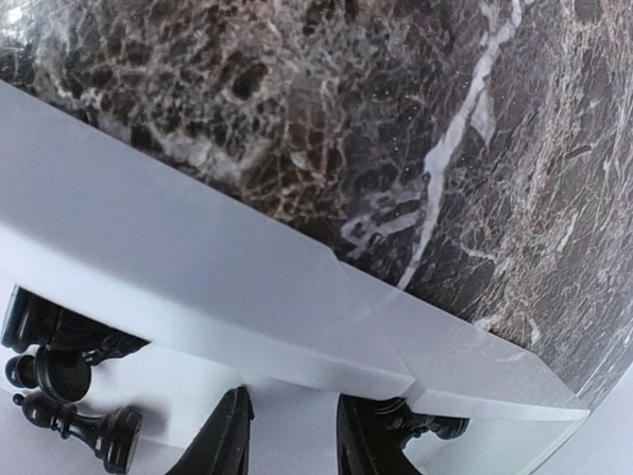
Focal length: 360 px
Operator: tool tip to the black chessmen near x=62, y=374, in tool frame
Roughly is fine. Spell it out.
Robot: Five centimetres to the left; three centimetres up; two centimetres back
